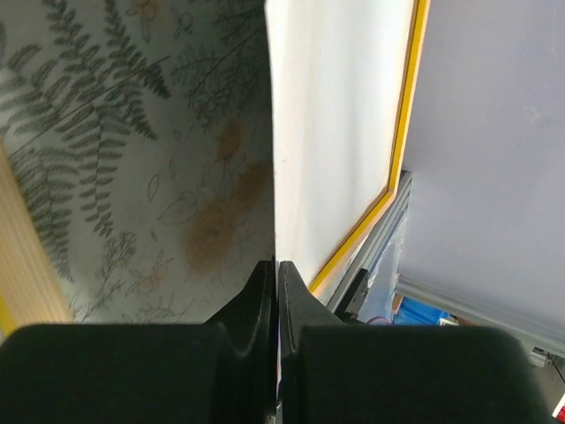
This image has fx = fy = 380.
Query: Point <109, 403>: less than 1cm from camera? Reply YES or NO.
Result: NO
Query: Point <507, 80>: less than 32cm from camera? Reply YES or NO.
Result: NO
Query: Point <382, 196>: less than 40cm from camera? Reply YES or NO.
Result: NO
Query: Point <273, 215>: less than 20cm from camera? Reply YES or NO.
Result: NO
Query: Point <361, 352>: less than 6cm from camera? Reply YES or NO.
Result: YES
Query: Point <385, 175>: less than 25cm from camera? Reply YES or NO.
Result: NO
